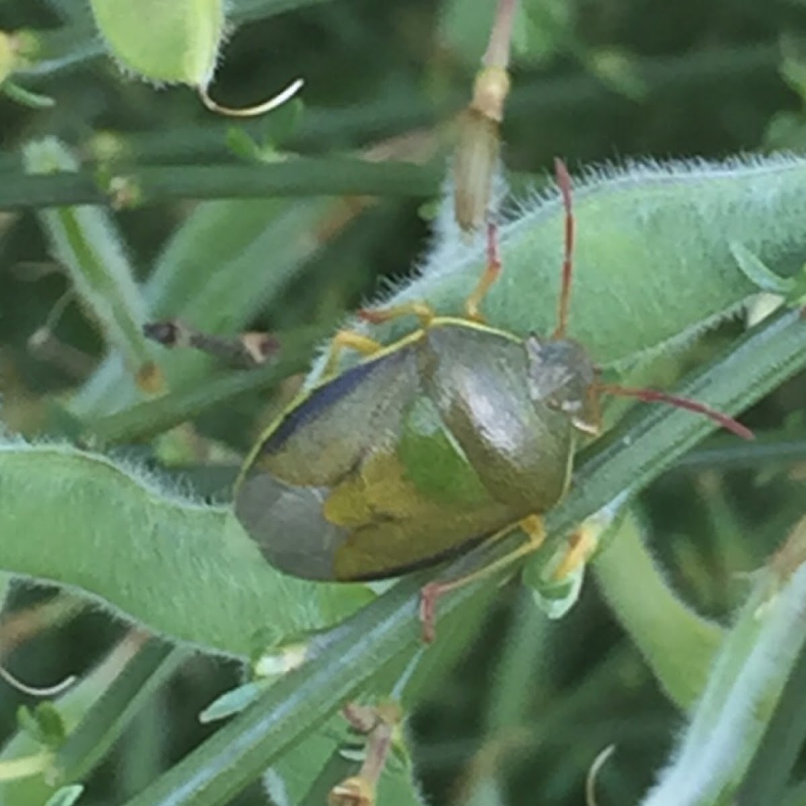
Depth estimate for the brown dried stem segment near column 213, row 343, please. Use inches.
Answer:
The brown dried stem segment near column 213, row 343 is at a depth of 3.8 inches.
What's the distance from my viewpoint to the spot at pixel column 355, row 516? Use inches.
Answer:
Looking through the camera, the spot at pixel column 355, row 516 is about 3.1 inches away.
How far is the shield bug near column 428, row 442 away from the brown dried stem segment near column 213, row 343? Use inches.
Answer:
distance from the shield bug near column 428, row 442 to the brown dried stem segment near column 213, row 343 is roughly 0.8 inches
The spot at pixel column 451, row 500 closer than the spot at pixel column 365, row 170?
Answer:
Yes.
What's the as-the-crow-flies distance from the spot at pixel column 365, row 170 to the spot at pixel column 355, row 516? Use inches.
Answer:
The actual distance between the spot at pixel column 365, row 170 and the spot at pixel column 355, row 516 is close to 0.9 inches.
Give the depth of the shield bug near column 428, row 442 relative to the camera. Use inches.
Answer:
The camera sees the shield bug near column 428, row 442 at a depth of 3.1 inches.
